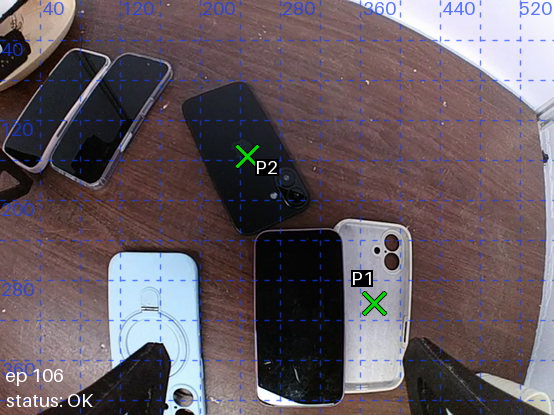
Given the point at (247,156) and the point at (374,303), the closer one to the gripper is the point at (374,303).
